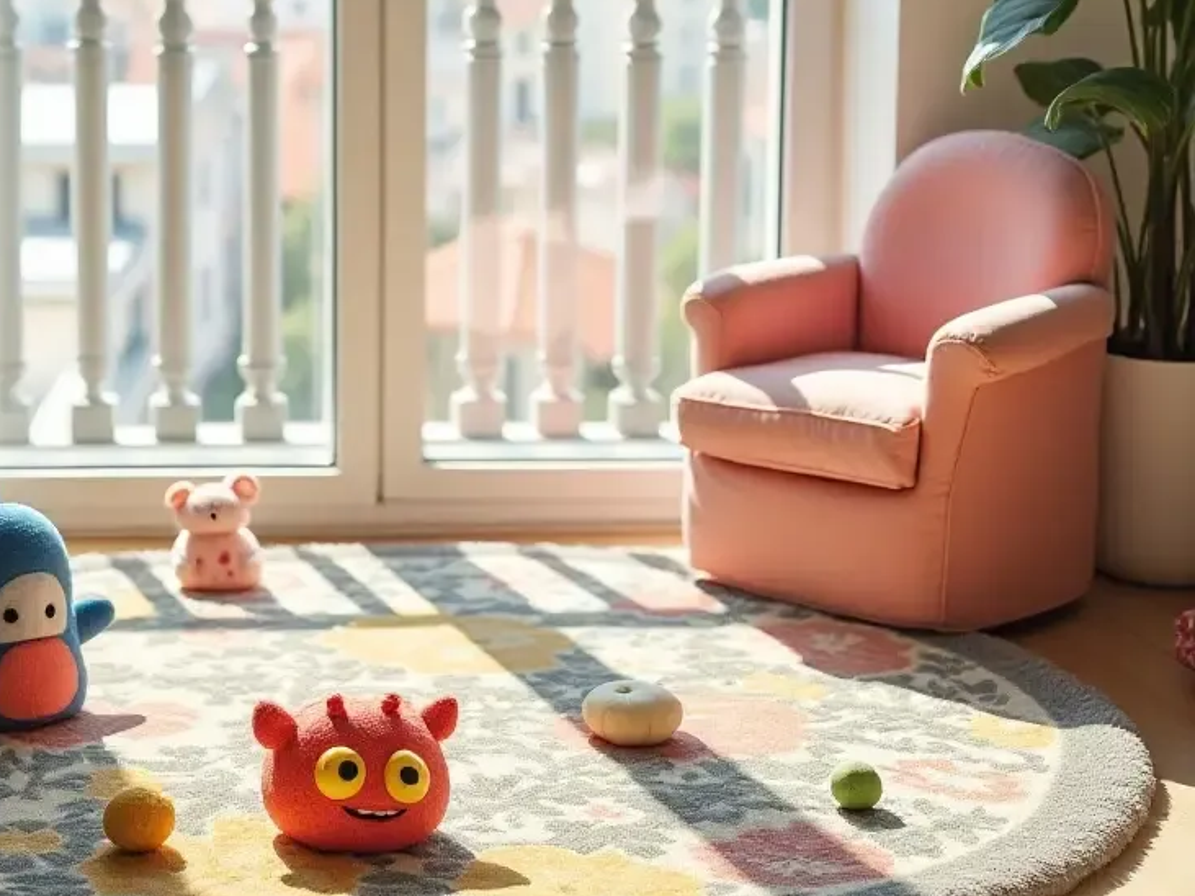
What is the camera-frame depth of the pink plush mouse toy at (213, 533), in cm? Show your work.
Edge pixels: (213, 481), (213, 593)
Physical size across the line of sight ~ 18.1 cm
Size in pixels = 593 - 481 = 112 px
Focal length ~ 2320 px
Depth = focal length * physical size / size in pixels = 2320 * 18.1 / 112 = 374.9 cm
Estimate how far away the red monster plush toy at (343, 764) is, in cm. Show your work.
Edge pixels: (250, 722), (458, 720)
Physical size across the line of sight ~ 23.7 cm
Size in pixels = sqrt((458 - 250)**2 + (722 - 720)**2) = 208 px
Depth = focal length * physical size / size in pixels = 2320 * 23.7 / 208 = 264.3 cm
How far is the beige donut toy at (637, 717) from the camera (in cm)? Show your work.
Edge pixels: (580, 713), (683, 713)
Physical size across the line of sight ~ 13.4 cm
Size in pixels = 683 - 580 = 103 px
Depth = focal length * physical size / size in pixels = 2320 * 13.4 / 103 = 301.8 cm
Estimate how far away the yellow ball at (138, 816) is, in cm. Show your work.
Edge pixels: (102, 820), (175, 820)
Physical size across the line of sight ~ 8.3 cm
Size in pixels = 175 - 102 = 73 px
Depth = focal length * physical size / size in pixels = 2320 * 8.3 / 73 = 263.8 cm
